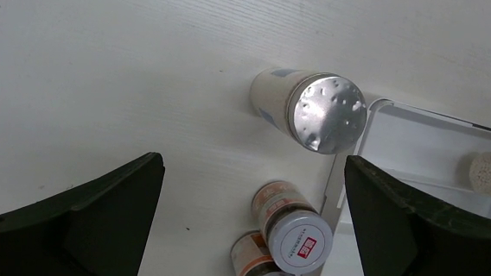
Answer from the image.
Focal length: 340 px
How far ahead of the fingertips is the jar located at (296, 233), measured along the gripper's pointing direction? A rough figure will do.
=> Approx. 0.04 meters.
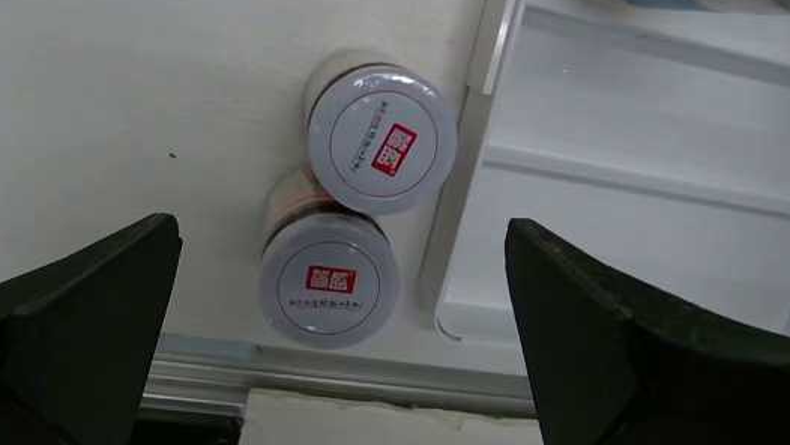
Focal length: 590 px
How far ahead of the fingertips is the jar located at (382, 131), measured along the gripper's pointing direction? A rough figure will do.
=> Approx. 0.08 meters.
